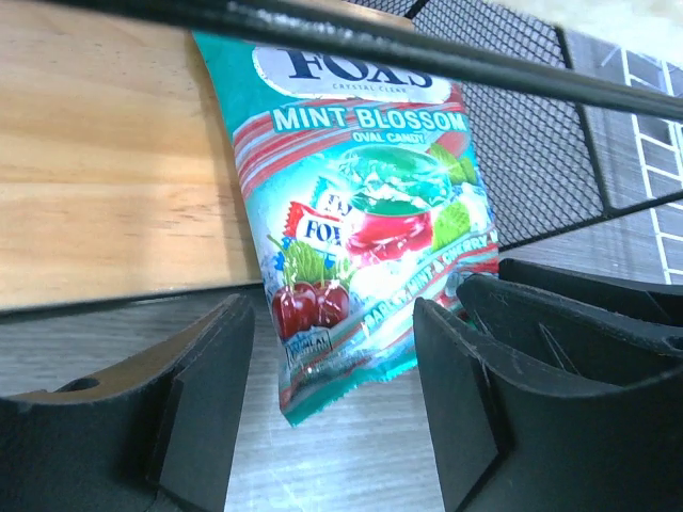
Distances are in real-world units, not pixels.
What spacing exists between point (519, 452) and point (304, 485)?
13.9 centimetres

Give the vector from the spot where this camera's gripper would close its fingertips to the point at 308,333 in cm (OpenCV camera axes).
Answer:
(-0.9, 1.0, 0.8)

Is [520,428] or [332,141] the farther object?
[332,141]

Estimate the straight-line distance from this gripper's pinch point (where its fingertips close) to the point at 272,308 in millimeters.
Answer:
23

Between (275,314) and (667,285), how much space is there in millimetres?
162

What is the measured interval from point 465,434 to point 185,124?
0.15 m

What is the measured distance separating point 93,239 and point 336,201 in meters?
0.09

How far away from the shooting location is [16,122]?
14.2 cm

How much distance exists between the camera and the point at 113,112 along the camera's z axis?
0.16 meters

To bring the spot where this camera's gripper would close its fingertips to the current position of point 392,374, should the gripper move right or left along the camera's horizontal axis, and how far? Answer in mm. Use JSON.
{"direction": "right", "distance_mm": 23}

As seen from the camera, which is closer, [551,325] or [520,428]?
[520,428]

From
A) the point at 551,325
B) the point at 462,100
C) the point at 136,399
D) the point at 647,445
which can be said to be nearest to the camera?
the point at 647,445

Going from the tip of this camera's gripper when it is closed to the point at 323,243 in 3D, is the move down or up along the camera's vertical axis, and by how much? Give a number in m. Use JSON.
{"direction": "up", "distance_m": 0.024}

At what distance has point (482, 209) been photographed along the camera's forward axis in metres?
0.19

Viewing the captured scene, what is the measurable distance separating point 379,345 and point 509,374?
0.308 feet

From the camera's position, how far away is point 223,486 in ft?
0.37

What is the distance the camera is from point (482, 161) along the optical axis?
0.696 ft

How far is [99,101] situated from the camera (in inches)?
6.18

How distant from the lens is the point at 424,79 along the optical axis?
201 mm

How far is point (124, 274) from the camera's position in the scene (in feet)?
0.49

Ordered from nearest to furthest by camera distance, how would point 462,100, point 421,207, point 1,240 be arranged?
point 1,240 < point 421,207 < point 462,100

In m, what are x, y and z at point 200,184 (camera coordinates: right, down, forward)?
(-0.058, -0.030, 0.169)

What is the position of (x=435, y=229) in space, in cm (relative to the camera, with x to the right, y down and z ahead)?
(4.1, -1.2, 18.3)

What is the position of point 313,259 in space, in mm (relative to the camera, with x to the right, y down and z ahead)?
(-11, 1, 159)

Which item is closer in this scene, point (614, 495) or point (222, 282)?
point (614, 495)

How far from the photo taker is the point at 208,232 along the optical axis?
0.17 meters
